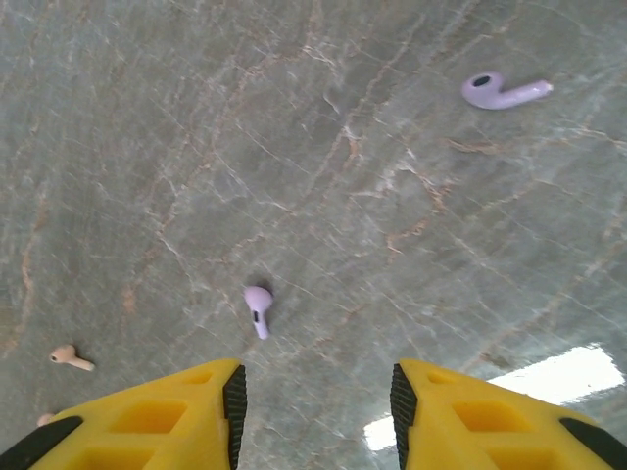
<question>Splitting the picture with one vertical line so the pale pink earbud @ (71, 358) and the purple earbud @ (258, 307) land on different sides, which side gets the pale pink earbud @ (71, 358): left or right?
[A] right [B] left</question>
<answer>B</answer>
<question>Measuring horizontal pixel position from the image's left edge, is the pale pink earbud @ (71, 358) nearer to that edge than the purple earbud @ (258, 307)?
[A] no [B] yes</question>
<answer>B</answer>
